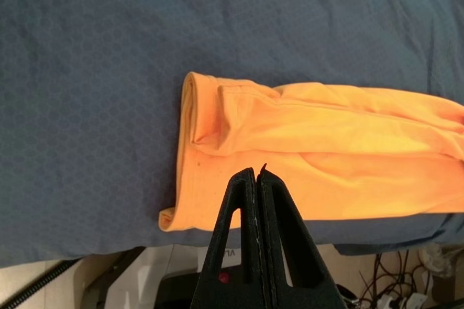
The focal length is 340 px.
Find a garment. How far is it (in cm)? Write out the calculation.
Position in the image: (377, 152)
Edges: (344, 218), (355, 87)
Size in the image = √((355 - 344)² + (218 - 87)²) = 131 px
Actual size ≈ 14.2 cm
Distance = focal length × actual size / size in the image = 340 × 14.2 / 131 = 36.9 cm
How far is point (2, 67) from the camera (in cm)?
21.1
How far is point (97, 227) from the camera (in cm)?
27.2
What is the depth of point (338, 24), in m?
0.360
